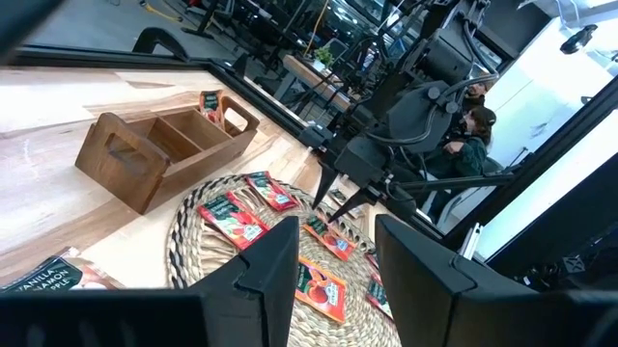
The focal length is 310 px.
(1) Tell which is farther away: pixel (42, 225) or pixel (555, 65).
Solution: pixel (555, 65)
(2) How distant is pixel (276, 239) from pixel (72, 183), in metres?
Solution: 0.28 meters
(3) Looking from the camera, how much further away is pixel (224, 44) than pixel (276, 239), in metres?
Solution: 3.77 meters
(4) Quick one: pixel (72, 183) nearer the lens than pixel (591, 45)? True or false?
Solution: true
